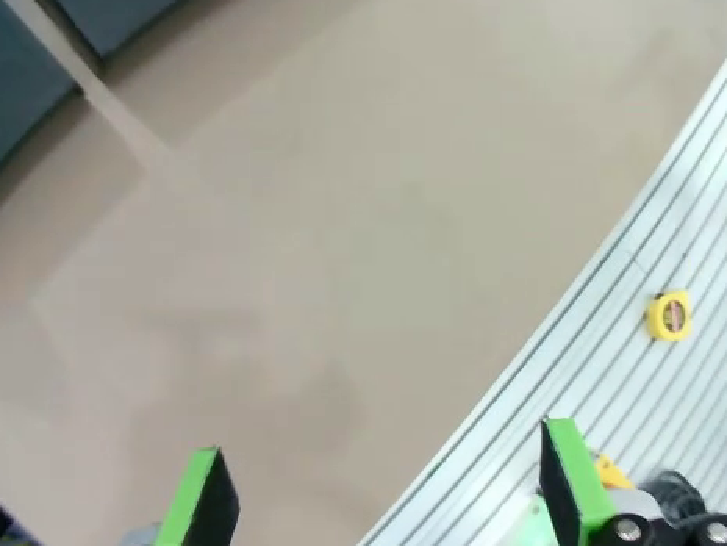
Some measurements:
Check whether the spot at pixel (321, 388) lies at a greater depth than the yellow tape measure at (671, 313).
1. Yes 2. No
2
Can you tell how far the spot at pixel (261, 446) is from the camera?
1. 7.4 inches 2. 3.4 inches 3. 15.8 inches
3
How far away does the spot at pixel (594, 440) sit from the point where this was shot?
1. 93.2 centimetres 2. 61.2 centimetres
2
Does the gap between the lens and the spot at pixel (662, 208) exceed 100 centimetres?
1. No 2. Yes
1
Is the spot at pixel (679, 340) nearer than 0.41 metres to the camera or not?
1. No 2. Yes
1
